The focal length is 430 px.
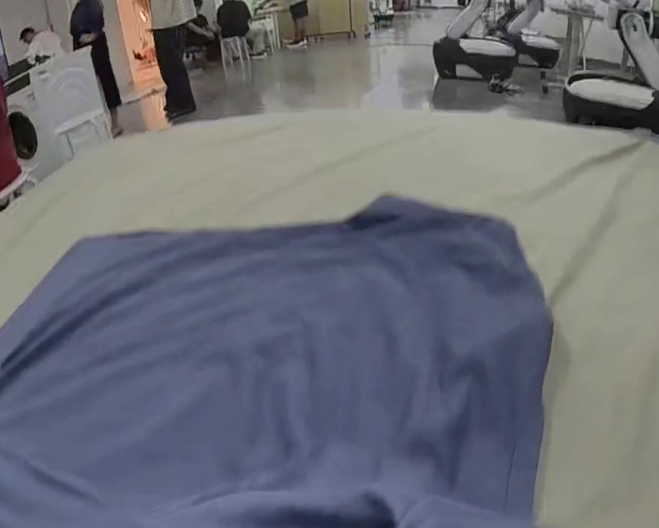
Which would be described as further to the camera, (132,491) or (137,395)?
(137,395)

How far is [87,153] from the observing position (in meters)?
1.23

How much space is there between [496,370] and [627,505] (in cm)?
13.9

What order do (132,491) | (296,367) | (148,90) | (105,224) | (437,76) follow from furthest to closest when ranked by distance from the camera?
(148,90), (437,76), (105,224), (296,367), (132,491)

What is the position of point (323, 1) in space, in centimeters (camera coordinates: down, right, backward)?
(-480.2, -29.6, -707.2)

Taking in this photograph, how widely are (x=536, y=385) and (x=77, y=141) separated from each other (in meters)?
2.85

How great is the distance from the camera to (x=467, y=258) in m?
0.42

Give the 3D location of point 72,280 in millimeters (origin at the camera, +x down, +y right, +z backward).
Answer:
(7, -357, -537)

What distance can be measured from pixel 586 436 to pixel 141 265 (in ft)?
1.72

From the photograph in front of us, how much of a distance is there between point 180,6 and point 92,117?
1519 mm

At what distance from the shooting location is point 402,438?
0.901ft

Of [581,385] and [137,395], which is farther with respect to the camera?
[137,395]

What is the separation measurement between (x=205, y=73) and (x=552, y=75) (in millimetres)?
4726

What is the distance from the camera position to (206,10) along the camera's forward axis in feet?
19.72

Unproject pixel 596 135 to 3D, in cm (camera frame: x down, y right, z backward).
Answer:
(-30.9, 56.0, -79.7)

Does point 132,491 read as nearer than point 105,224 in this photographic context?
Yes

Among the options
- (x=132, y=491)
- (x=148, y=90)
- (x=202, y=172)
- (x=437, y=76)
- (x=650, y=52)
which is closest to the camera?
(x=132, y=491)

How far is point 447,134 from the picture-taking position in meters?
0.81

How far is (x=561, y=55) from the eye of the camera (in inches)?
159.47

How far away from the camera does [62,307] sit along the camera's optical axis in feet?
1.60

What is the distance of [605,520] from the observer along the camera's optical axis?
0.20 meters

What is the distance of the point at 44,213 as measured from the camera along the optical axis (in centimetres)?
82.5

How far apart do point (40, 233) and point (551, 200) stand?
886mm
